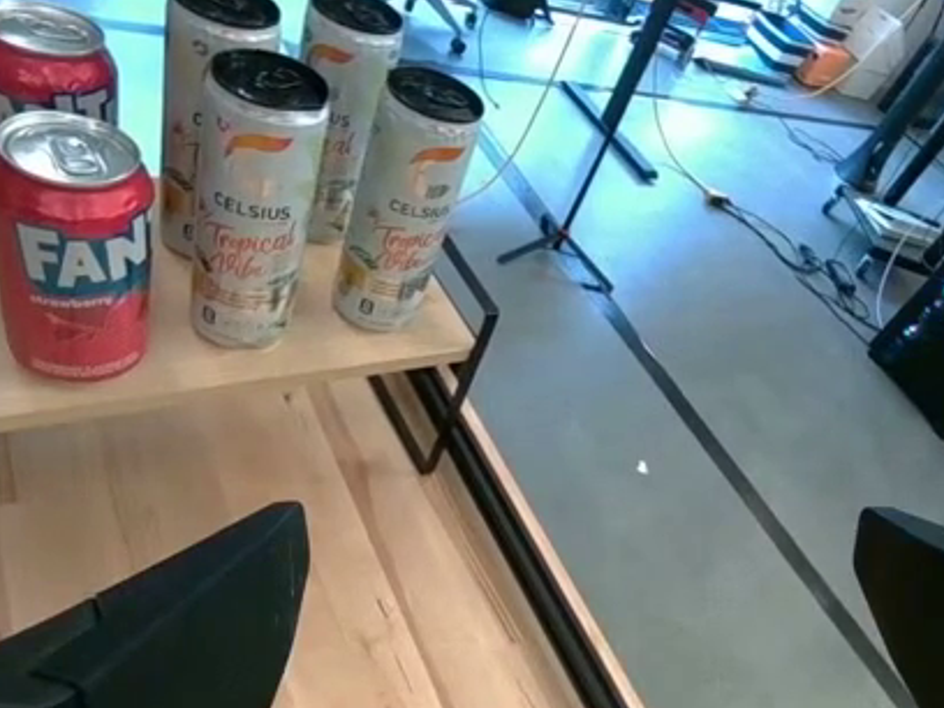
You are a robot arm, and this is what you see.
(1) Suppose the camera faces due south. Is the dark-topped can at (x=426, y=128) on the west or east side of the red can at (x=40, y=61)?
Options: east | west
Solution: west
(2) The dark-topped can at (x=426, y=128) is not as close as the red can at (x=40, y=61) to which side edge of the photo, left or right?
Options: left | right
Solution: left
